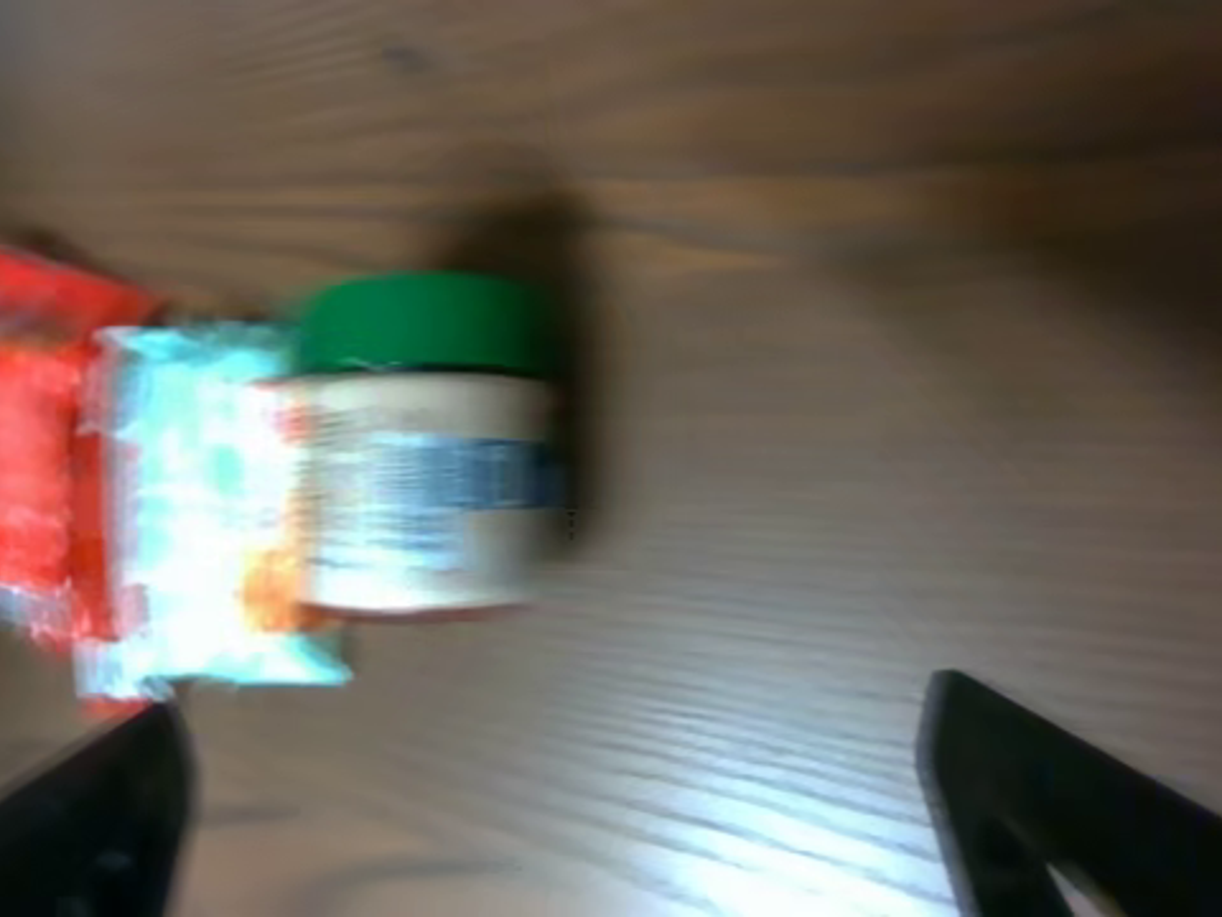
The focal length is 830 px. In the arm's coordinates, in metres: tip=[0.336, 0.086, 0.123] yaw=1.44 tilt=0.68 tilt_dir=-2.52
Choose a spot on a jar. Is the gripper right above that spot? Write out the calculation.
Jar: pixel (423, 345)
Where the gripper would land: (791, 611)
Gap right in the image ≈ -0.074 m
Gap up in the image ≈ 0.066 m
Image right, in the arm's axes = (cos(yaw), sin(yaw)) = (cos(1.44), sin(1.44)) = (0.130, 0.991)
Image up, in the arm's axes = (-sin(yaw), cos(yaw)) = (-0.991, 0.130)
Move = gap right × image right + gap up × image up = -0.074 × (0.130, 0.991) + 0.066 × (-0.991, 0.130) = (-0.075, -0.065) m
New position = tip + move = (0.336, 0.086) + (-0.075, -0.065) = (0.261, 0.021) m
Distance to move = √((-0.075)² + (-0.065)²) = 0.099 m
Lined up (within 0.02 m)? 0.099 ≥ 0.02, so no
